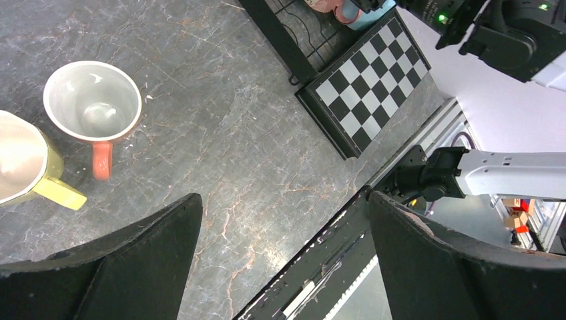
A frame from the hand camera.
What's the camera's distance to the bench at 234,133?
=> 45.5 cm
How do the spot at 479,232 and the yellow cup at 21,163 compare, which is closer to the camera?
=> the yellow cup at 21,163
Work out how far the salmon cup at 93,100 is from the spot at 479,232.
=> 85.5 cm
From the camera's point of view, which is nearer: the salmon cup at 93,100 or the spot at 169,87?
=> the salmon cup at 93,100
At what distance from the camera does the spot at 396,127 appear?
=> 62.8 cm
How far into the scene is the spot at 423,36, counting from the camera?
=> 70.1 cm
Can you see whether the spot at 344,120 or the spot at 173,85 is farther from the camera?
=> the spot at 344,120
